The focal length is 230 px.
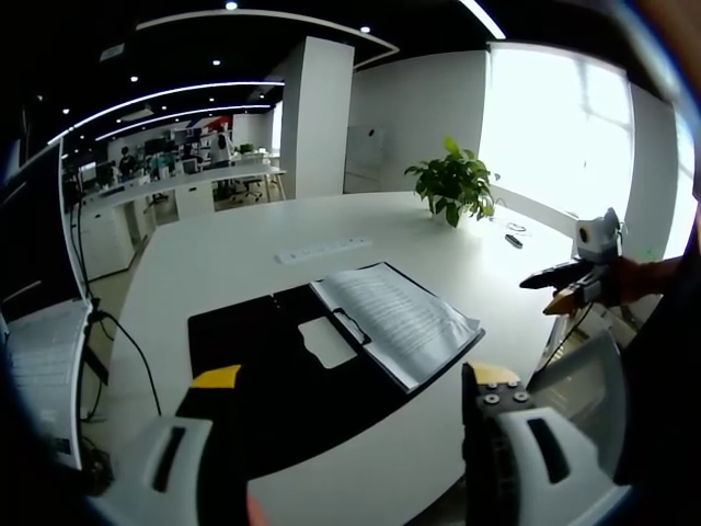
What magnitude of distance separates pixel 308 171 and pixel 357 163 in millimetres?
1191

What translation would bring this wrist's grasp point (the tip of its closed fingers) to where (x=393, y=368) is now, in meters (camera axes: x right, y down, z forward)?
(0.056, 0.096, 0.195)

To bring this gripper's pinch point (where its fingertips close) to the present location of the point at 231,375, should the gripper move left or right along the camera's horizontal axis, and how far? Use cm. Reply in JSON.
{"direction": "left", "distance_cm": 5.9}

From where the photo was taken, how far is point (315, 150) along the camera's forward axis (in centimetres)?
270.1

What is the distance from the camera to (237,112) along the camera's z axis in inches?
212.55

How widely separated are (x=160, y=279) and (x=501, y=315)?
84.2 centimetres

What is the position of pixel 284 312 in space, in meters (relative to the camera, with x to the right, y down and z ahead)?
(-0.129, 0.093, 0.412)

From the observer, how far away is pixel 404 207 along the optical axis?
3.757 ft

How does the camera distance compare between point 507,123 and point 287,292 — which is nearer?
point 287,292

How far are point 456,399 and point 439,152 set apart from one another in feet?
9.431

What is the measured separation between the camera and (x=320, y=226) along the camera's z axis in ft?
2.682

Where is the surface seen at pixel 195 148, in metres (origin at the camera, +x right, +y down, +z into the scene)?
(-3.306, -2.405, 3.557)

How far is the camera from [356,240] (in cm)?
72.7

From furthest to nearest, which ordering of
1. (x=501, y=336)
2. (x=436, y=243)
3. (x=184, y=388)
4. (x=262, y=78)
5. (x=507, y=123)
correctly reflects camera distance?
(x=262, y=78), (x=507, y=123), (x=436, y=243), (x=501, y=336), (x=184, y=388)

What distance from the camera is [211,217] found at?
0.859 metres

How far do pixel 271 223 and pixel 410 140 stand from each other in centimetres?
269.9

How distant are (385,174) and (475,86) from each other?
1904 millimetres

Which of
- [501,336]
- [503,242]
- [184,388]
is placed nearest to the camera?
[184,388]

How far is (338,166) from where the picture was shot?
3027 mm

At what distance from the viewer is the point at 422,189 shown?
95.4cm

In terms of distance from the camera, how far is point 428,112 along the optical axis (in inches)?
94.51

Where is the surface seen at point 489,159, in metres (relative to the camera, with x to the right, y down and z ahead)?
(1.489, -1.141, 2.033)

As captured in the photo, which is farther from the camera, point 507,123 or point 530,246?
point 507,123

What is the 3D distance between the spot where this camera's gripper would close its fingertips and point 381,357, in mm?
233

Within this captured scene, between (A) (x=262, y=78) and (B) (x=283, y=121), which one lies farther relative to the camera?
(A) (x=262, y=78)

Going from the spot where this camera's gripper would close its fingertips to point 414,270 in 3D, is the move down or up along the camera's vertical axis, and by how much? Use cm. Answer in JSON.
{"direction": "up", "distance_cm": 4.1}

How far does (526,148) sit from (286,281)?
2542 mm
